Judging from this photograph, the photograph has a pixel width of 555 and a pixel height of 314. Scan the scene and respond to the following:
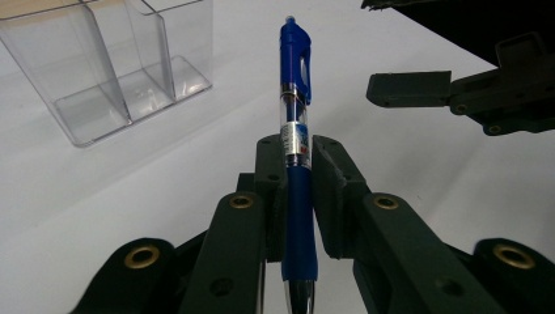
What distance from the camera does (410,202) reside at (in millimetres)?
235

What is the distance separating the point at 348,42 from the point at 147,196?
300 millimetres

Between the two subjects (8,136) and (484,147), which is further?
(484,147)

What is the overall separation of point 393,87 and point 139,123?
196mm

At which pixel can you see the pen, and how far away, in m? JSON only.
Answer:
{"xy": [296, 140], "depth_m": 0.103}

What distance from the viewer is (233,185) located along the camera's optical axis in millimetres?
218

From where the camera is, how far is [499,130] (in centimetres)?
15.3

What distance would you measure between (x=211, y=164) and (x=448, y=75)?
0.170m

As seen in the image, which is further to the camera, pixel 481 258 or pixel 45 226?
pixel 45 226

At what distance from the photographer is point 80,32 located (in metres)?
0.159

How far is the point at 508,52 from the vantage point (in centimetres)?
15.8

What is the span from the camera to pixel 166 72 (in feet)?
0.731

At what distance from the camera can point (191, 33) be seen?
214mm

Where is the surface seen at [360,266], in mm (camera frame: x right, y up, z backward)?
(22, -29, -76)

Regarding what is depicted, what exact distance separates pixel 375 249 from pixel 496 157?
296mm

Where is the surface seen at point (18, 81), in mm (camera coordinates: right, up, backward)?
(-220, 64, -240)

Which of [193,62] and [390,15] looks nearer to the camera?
[193,62]

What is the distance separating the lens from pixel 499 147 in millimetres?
294
